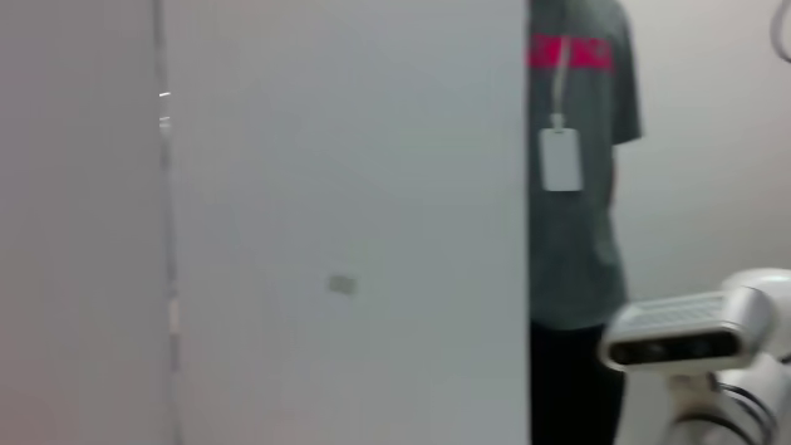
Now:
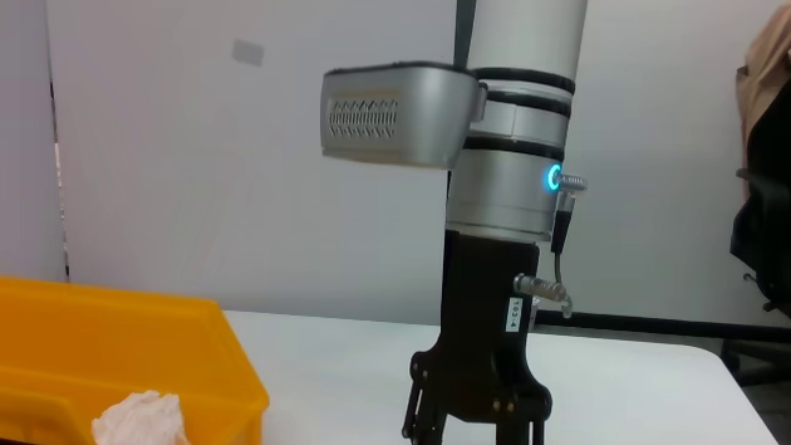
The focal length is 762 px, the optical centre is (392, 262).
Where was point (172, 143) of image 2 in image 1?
[278, 366]
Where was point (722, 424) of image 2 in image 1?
out of view
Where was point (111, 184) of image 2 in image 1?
[223, 405]
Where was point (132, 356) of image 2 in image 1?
out of view
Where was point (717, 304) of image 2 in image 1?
out of view
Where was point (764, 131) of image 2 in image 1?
out of view
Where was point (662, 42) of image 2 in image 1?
[730, 199]
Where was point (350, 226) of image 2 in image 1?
[441, 435]
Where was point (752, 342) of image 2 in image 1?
out of view
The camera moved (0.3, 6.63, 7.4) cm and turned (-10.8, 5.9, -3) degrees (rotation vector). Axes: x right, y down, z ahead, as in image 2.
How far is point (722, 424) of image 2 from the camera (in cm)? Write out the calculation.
In image 1: out of view, so can't triangulate
Estimated depth: about 58.2 cm
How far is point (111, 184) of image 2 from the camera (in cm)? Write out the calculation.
In image 1: (223, 405)
Lens distortion: small
Without the rotation = (223, 405) rotated by (10.8, -5.9, 3) degrees = (138, 250)
Shift in y = 250 - 184 = 66 px
Pixels from centre = 250 - 262 = -12 px
Depth = (focal length * move down - pixels from centre * move ahead) / shift = (762 * 6.63 - (-12) * 7.4) / 66 = (5052.06 - (-88.8)) / 66 = 5140.86 / 66 = 77.9 cm
